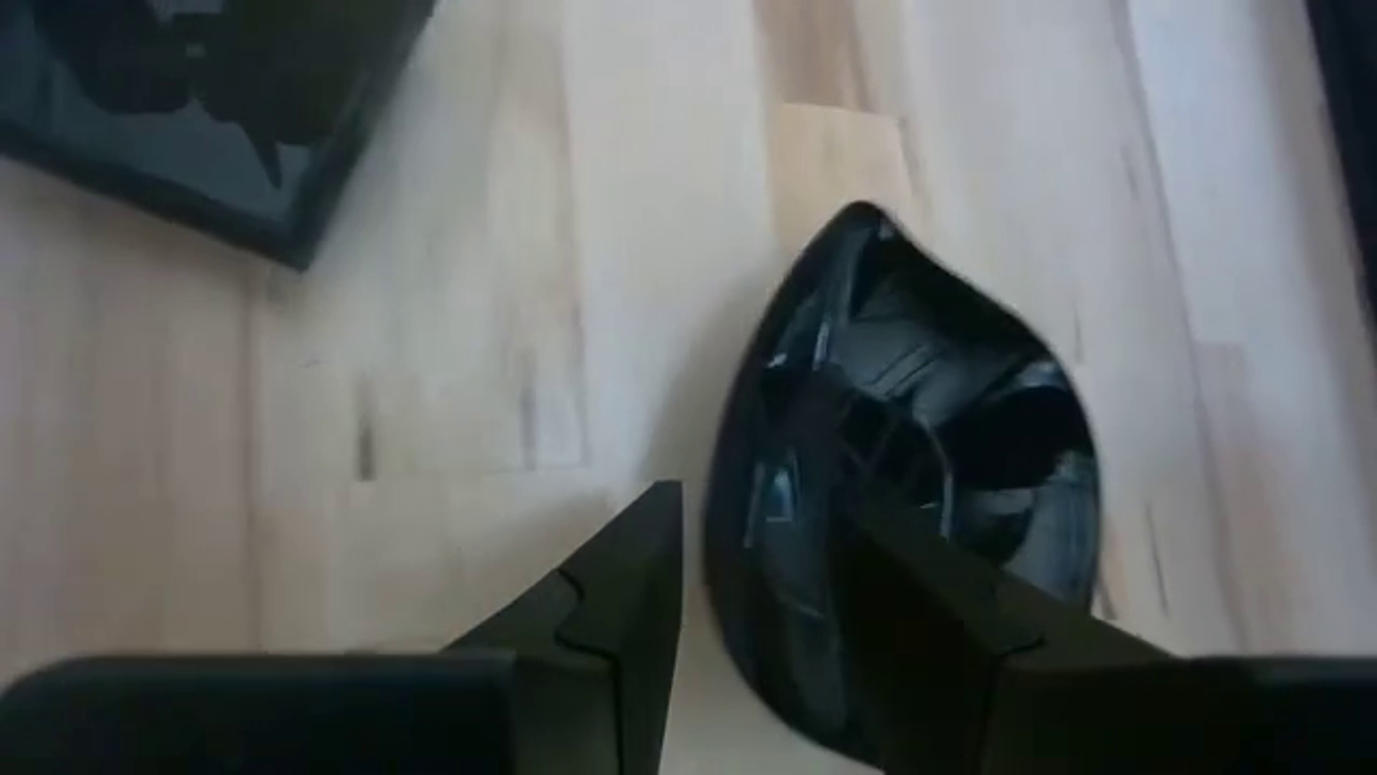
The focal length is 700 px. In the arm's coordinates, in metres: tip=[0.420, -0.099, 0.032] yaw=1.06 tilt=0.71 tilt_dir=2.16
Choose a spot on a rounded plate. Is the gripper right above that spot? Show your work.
Rounded plate: pixel (926, 420)
Going straight down, the gripper lands at: (742, 512)
Error right in the picture ~ 0.038 m
Error up in the picture ~ 0.018 m
Picture right, in the arm's axes = (cos(yaw), sin(yaw)) = (cos(1.06), sin(1.06)) = (0.489, 0.872)
Picture up, in the arm's axes = (-sin(yaw), cos(yaw)) = (-0.872, 0.489)
Move = error right * picture right + error up * picture up = 0.038 * (0.489, 0.872) + 0.018 * (-0.872, 0.489) = (0.003, 0.042) m
New position = tip + move = (0.420, -0.099) + (0.003, 0.042) = (0.423, -0.057) m
Length of the move = sqrt(0.003**2 + 0.042**2) = 0.042 m
Lined up (within 0.02 m)? 0.042 >= 0.02, so no
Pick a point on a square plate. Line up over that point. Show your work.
Square plate: pixel (194, 108)
Going straight down, the gripper lands at: (742, 512)
Error right in the picture ~ -0.088 m
Error up in the picture ~ 0.059 m
Picture right, in the arm's axes = (cos(yaw), sin(yaw)) = (cos(1.06), sin(1.06)) = (0.489, 0.872)
Picture up, in the arm's axes = (-sin(yaw), cos(yaw)) = (-0.872, 0.489)
Move = error right * picture right + error up * picture up = -0.088 * (0.489, 0.872) + 0.059 * (-0.872, 0.489) = (-0.094, -0.048) m
New position = tip + move = (0.420, -0.099) + (-0.094, -0.048) = (0.326, -0.147) m
Length of the move = sqrt((-0.094)**2 + (-0.048)**2) = 0.106 m
Lined up before the move (within 0.02 m)? 0.106 >= 0.02, so no
